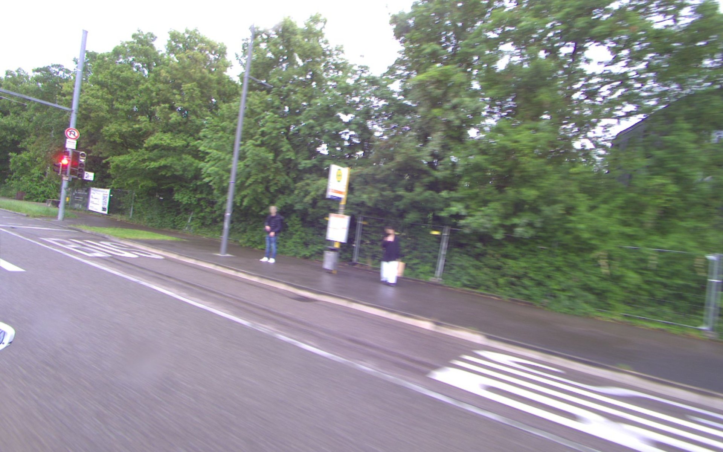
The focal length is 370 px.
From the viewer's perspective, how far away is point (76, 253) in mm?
10254

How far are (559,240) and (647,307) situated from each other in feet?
8.89

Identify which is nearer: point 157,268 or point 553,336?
point 553,336

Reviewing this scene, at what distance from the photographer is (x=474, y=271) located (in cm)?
1198

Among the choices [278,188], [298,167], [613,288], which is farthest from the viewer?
[298,167]

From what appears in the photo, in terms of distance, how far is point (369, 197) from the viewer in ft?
43.8

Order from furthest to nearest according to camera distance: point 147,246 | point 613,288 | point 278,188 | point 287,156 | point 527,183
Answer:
1. point 278,188
2. point 287,156
3. point 147,246
4. point 527,183
5. point 613,288

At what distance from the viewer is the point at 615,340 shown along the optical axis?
7.43m

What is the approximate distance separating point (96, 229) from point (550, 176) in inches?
753

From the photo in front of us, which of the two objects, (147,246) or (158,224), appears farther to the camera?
(158,224)

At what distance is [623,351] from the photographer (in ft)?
21.6

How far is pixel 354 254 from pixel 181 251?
684cm

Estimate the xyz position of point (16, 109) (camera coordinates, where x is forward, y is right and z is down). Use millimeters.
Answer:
(41287, -38538, -13531)

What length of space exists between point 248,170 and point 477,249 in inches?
390

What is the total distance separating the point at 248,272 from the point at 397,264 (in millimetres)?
4339

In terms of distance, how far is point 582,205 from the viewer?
410 inches

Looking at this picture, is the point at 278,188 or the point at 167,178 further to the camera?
the point at 167,178

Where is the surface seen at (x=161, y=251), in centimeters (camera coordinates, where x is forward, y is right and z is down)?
(1281, -695, 49)

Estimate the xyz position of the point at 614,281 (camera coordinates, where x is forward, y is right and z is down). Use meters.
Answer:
(10.20, 6.91, 1.20)

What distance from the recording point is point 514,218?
1146 cm

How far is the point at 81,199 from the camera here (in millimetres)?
29770

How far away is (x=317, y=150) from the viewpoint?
66.9ft

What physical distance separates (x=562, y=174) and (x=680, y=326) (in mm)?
4896
